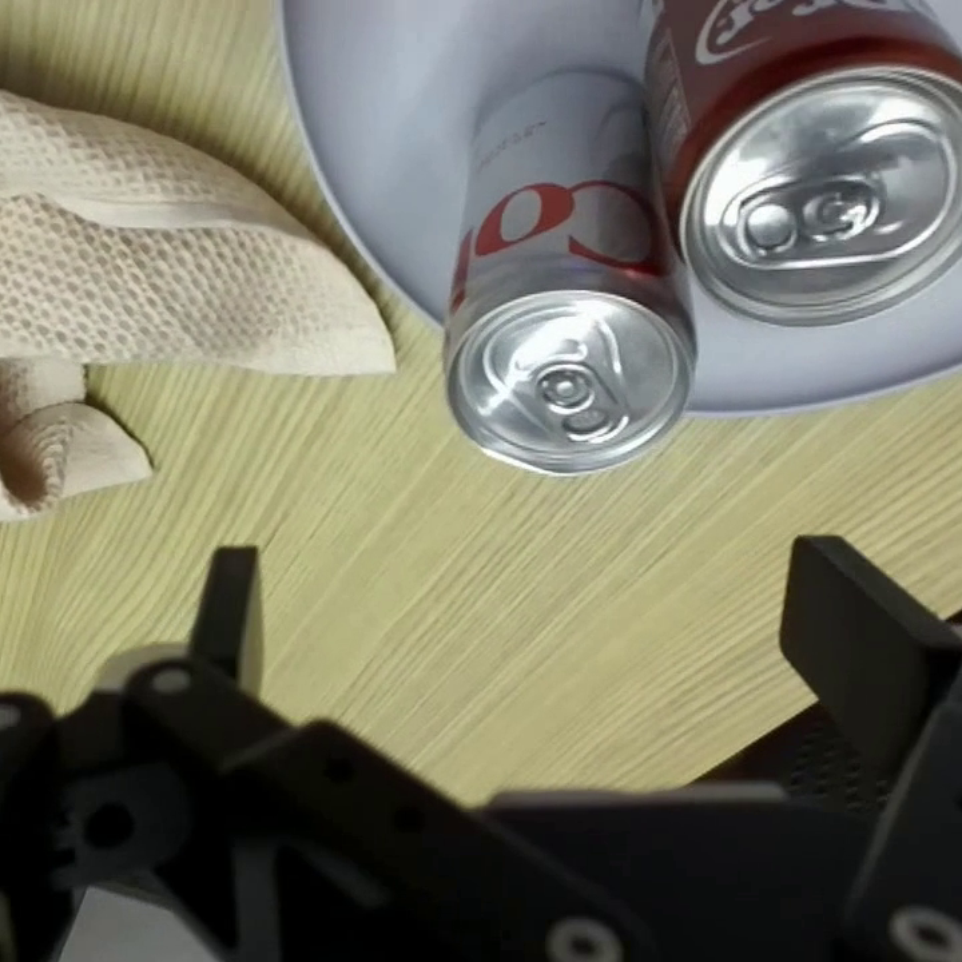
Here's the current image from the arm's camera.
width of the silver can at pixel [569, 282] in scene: 4.8cm
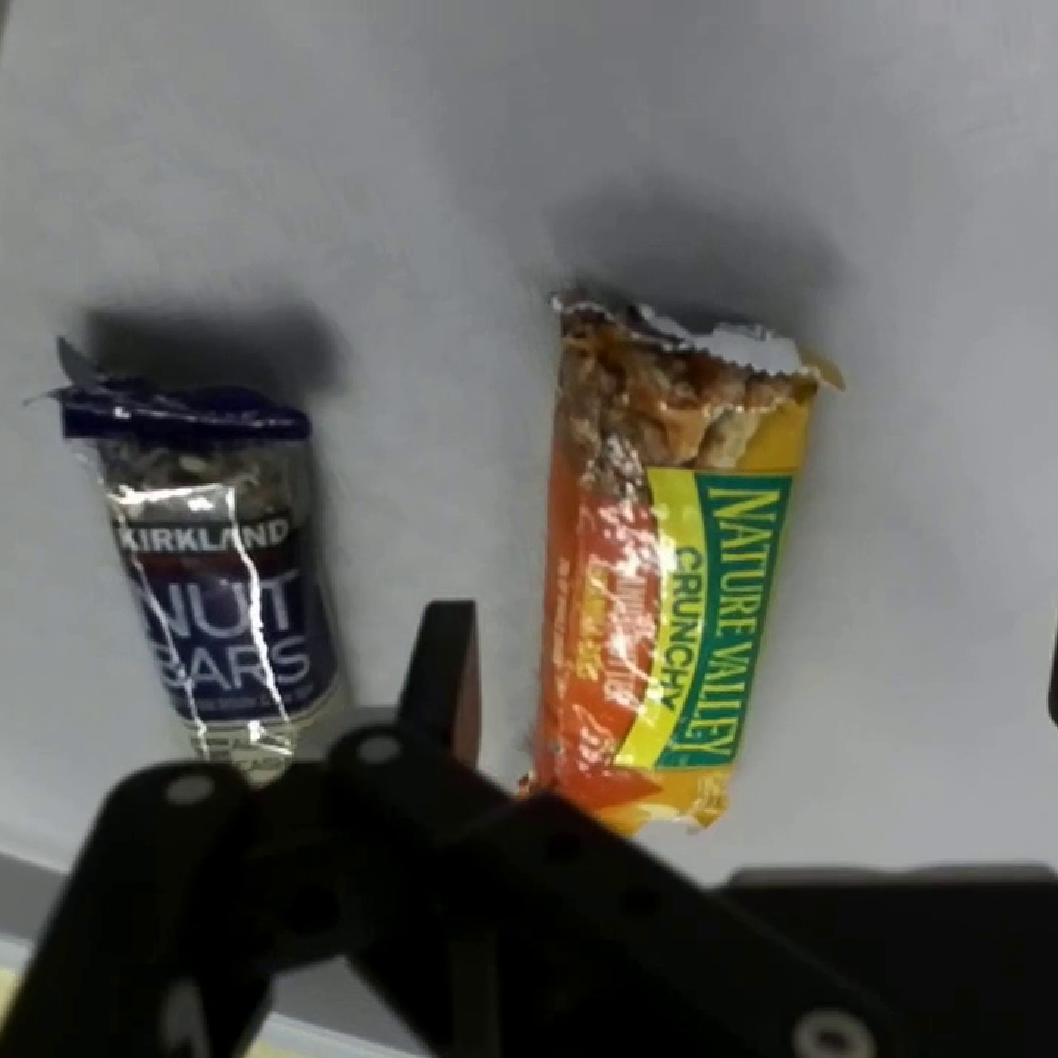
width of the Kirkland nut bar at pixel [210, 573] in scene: 3.5cm
